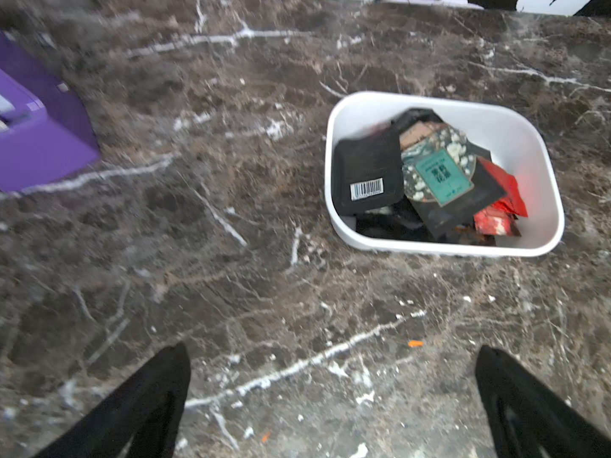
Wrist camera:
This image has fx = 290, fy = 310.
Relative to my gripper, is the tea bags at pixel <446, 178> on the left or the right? Right
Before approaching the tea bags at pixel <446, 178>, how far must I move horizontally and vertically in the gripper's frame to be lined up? Right by 0.109m / down by 0.024m
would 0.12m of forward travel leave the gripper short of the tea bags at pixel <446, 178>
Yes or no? Yes
